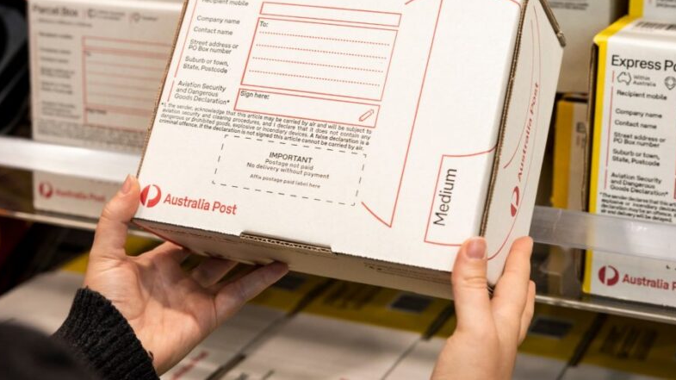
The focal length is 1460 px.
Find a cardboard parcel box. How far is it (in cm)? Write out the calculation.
Pixel: (350, 118)
Edges: (149, 140), (551, 97)
Size in the image = √((551 - 149)² + (140 - 97)²) = 404 px
Physical size ≈ 26.0 cm
Distance = focal length × physical size / size in the image = 1460 × 26.0 / 404 = 94.0 cm
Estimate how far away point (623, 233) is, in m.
1.006
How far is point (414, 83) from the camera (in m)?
0.924
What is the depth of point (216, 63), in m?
0.975
